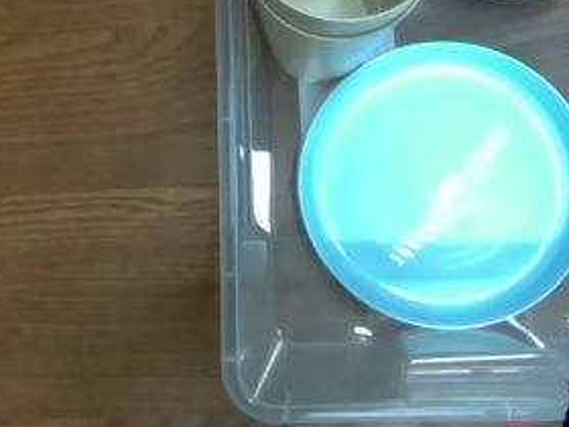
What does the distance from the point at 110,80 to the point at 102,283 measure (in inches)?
5.94

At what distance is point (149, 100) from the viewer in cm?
48.3

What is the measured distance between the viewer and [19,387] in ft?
1.564

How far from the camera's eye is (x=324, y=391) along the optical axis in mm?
467

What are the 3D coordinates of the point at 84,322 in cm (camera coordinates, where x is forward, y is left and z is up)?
(47.7, 14.5, -7.8)

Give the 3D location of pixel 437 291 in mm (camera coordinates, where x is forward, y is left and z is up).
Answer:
(445, -100, -51)

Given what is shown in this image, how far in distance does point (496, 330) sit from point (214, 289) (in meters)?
0.196

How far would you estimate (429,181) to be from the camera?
1.486 feet

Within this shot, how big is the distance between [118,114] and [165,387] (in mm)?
200

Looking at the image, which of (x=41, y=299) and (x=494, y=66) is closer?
(x=494, y=66)

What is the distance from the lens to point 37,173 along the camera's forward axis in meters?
0.484

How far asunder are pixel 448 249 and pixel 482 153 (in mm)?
69

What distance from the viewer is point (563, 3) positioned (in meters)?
0.473

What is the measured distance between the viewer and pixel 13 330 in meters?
0.479

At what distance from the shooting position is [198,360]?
47.3cm

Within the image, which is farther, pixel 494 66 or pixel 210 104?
pixel 210 104

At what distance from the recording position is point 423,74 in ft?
1.479

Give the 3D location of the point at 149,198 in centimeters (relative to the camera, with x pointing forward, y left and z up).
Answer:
(47.9, 9.9, 1.1)

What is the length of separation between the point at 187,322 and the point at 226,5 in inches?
9.04
